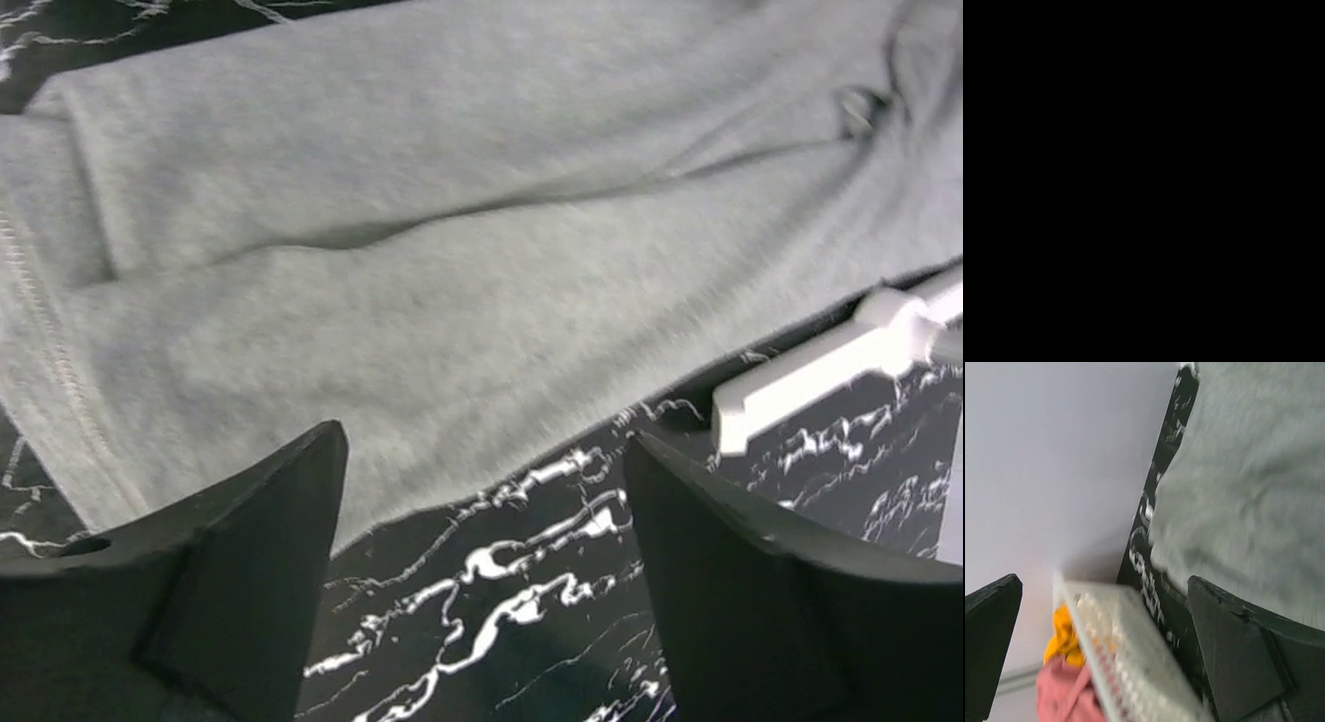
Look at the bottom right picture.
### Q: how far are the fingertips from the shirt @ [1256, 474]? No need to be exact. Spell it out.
Twelve centimetres.

